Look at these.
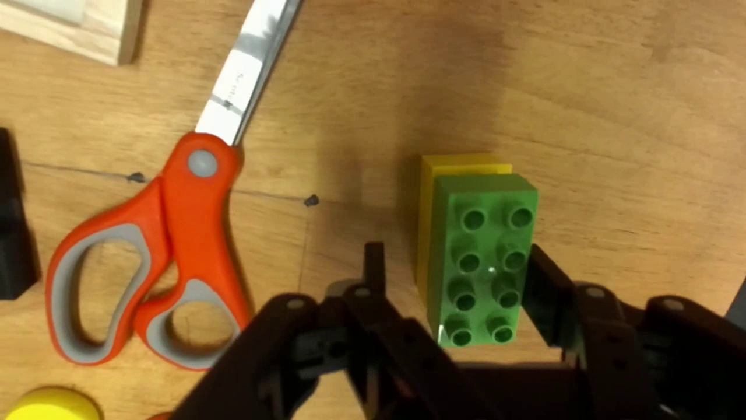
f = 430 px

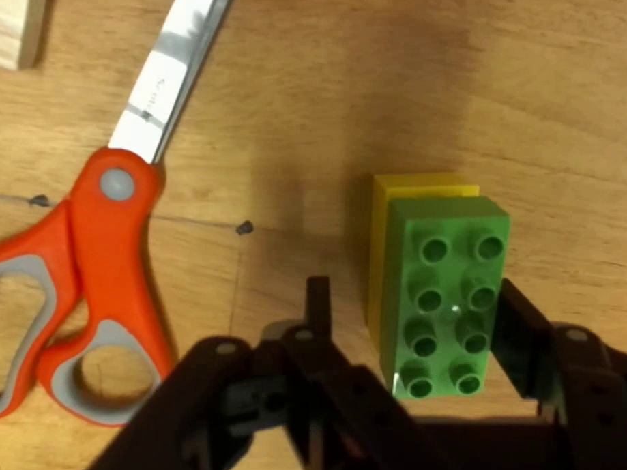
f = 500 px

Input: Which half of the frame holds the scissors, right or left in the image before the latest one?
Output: left
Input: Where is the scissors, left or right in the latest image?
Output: left
